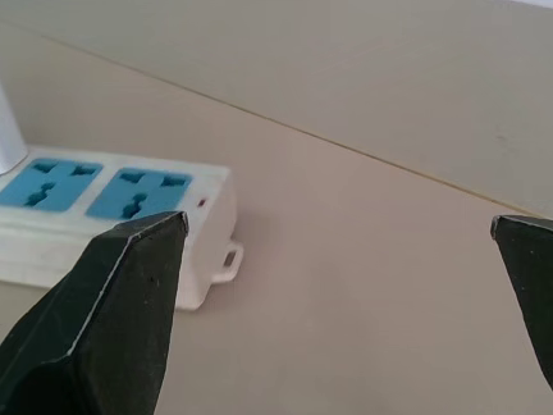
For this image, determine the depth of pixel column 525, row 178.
11.0 in
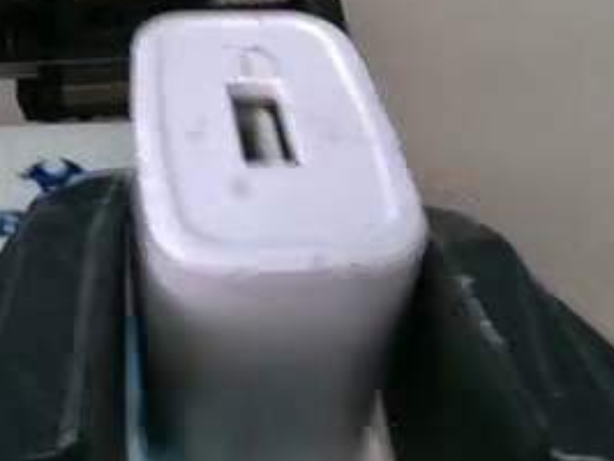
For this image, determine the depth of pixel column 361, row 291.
3.0 in
